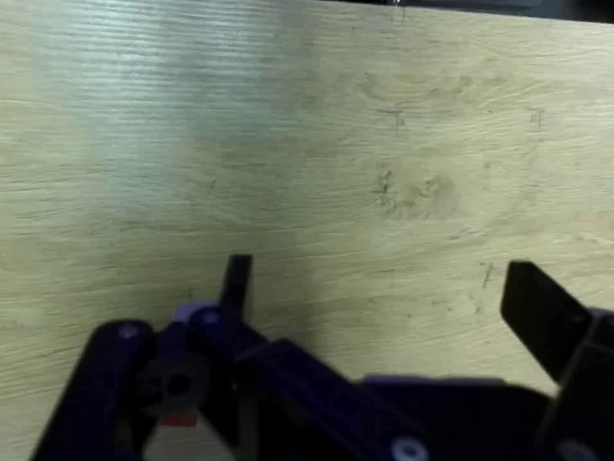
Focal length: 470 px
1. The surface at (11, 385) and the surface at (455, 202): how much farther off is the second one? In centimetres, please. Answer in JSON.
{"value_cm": 8.4}
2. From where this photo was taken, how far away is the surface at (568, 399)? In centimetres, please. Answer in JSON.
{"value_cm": 8.5}
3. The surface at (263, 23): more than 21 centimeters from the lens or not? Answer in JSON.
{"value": true}
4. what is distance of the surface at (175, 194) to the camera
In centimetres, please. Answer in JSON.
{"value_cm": 30.8}
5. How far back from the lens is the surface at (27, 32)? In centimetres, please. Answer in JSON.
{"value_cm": 27.0}
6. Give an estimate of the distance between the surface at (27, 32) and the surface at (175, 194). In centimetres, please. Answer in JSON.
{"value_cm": 12.8}
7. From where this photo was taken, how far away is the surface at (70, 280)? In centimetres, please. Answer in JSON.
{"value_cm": 29.3}
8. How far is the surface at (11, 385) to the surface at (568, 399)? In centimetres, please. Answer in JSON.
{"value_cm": 31.9}
